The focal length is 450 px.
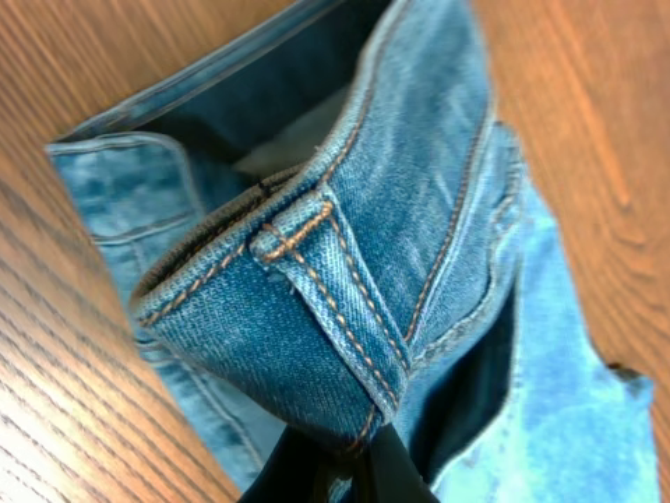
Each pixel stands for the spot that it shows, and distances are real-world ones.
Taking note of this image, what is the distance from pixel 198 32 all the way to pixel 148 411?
0.160 meters

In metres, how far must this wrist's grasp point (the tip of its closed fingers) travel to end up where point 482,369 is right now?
0.193

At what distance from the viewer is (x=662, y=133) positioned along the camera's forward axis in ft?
1.027

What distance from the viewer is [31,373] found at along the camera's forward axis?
0.176m

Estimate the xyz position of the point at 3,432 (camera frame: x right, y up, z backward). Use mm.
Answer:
(-128, -70, -175)

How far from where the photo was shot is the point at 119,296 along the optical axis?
0.185 meters

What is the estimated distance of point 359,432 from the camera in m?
0.073

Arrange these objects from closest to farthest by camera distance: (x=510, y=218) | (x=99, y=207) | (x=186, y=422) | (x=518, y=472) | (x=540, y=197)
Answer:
1. (x=99, y=207)
2. (x=186, y=422)
3. (x=510, y=218)
4. (x=540, y=197)
5. (x=518, y=472)

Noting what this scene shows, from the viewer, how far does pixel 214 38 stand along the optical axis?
0.186 metres

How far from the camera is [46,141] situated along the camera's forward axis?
6.61 inches

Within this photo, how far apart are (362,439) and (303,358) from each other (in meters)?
0.019

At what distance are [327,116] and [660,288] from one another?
298mm

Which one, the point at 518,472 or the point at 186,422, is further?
the point at 518,472

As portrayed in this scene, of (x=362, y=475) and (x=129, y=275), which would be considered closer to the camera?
(x=362, y=475)

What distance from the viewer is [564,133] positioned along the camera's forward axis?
0.274 metres

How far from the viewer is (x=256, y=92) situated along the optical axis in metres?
0.193

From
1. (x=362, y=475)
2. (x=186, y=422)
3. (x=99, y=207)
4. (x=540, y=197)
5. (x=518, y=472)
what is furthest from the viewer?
(x=518, y=472)

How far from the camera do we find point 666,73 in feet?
1.002

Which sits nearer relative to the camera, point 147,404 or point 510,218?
point 147,404

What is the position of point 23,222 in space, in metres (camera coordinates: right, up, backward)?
(-0.116, 0.011, -0.168)

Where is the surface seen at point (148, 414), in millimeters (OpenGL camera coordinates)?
(-81, -70, -197)

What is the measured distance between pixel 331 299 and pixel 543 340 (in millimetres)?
249

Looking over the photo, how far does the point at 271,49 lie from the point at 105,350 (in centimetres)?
14.3

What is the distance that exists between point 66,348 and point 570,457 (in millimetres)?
330

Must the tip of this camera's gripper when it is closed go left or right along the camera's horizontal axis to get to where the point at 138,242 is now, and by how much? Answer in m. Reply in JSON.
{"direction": "left", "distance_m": 0.079}

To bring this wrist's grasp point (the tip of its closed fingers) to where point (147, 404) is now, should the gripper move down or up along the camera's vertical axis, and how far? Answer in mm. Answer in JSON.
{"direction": "down", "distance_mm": 32}

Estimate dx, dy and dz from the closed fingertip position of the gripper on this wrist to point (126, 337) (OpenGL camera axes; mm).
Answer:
(-87, -2, -93)
